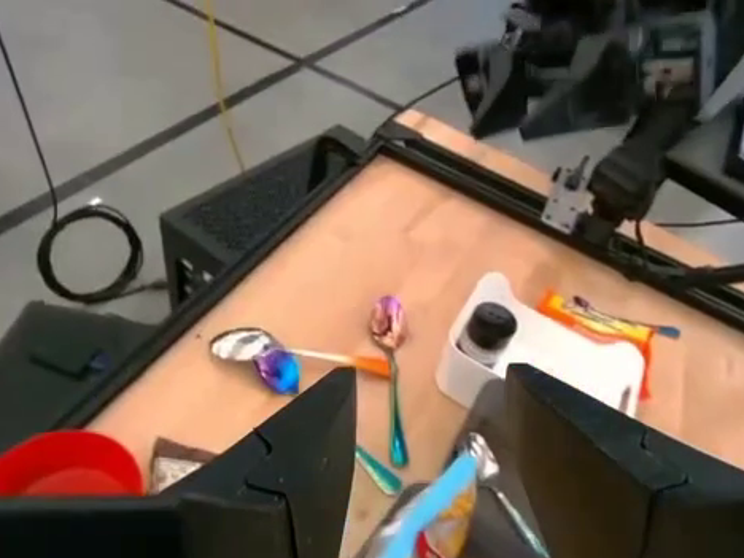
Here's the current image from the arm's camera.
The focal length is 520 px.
Are my fingertips within 20 in of the snack bag at column 418, row 541? (yes/no)
Answer:
Yes
